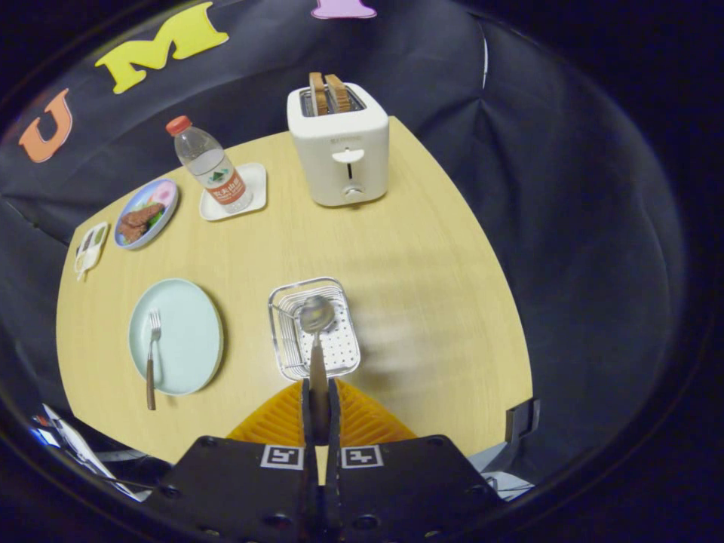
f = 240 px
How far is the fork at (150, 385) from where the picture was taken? 20.9 centimeters
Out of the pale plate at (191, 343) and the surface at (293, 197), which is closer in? the pale plate at (191, 343)
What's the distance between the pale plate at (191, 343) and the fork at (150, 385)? 11.2 centimeters
